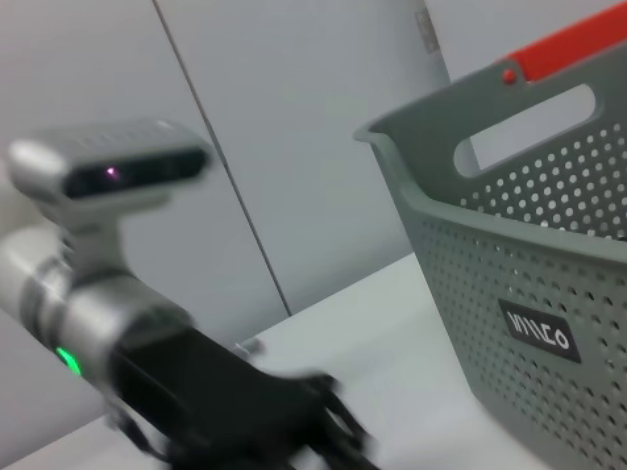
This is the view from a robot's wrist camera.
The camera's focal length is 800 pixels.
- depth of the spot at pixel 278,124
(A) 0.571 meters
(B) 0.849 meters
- (B) 0.849 meters
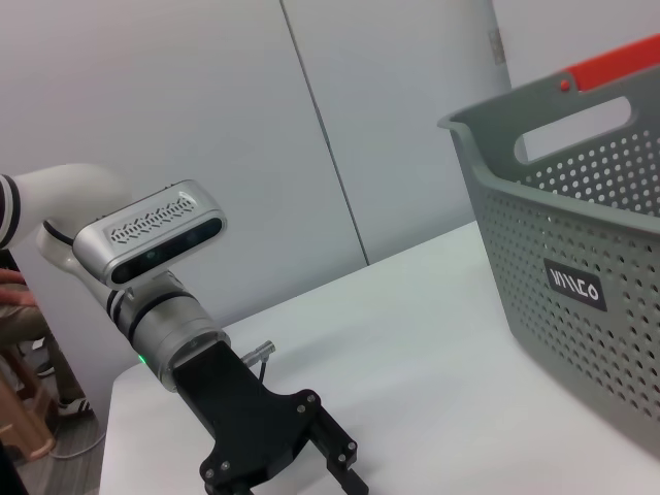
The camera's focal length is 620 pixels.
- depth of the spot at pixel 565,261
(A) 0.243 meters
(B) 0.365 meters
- (B) 0.365 meters
